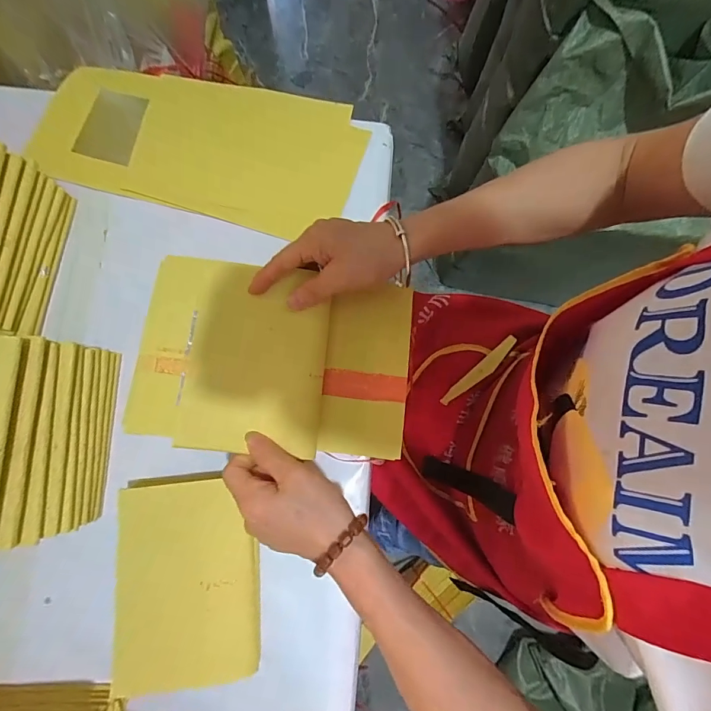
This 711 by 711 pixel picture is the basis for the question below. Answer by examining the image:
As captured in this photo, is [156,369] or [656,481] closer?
[656,481]

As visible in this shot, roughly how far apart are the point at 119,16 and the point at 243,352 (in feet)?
1.798

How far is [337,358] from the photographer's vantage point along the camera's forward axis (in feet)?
1.147

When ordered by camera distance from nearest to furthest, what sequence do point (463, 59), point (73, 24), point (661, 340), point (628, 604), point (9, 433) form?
point (628, 604), point (661, 340), point (9, 433), point (73, 24), point (463, 59)

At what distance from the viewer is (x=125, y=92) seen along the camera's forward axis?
0.461m

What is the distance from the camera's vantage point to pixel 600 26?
0.680 meters

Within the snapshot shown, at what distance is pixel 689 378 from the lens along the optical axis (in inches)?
6.95

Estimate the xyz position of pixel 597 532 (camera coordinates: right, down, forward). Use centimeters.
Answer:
(11.3, 8.3, 18.5)

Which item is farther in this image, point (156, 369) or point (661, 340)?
point (156, 369)

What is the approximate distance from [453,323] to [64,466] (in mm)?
416

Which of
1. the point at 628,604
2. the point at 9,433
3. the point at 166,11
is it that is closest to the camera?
the point at 628,604

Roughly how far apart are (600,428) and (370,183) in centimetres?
40.3

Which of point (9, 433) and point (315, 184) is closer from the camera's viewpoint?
point (9, 433)

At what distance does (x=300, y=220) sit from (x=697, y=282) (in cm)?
46.2

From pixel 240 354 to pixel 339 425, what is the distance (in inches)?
4.00

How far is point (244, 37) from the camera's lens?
1680 millimetres

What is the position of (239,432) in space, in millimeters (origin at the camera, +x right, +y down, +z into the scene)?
(-93, 62, 317)

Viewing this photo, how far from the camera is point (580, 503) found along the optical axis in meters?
0.198

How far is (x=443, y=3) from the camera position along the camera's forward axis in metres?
1.625

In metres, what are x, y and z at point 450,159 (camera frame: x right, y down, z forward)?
(0.354, -0.736, 1.477)

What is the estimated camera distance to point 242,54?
1.564 metres

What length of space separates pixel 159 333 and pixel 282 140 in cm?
29.1

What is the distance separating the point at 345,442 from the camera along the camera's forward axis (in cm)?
32.8
